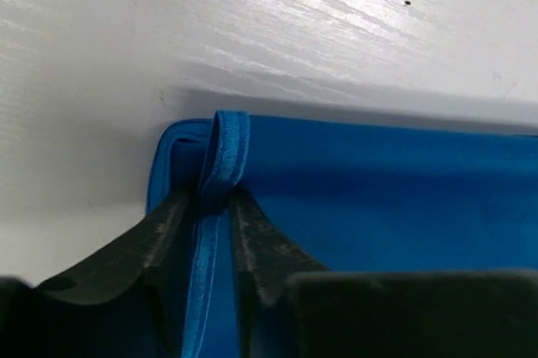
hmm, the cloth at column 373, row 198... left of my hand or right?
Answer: right
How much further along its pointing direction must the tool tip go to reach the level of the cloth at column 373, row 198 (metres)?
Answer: 0.009 metres
